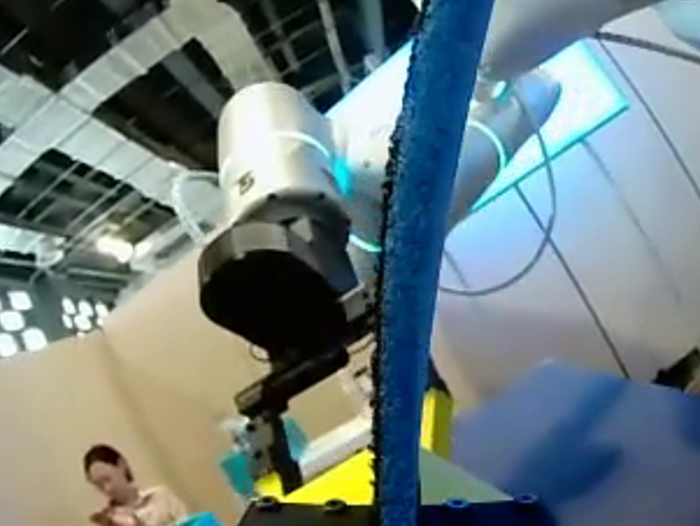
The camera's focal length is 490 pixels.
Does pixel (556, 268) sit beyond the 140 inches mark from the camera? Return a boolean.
false
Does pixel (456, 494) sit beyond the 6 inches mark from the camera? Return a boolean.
false
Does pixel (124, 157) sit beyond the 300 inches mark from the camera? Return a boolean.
false
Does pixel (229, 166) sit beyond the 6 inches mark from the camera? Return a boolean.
true
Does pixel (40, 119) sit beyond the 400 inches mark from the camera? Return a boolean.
false
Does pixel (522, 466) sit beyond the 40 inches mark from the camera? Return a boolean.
false
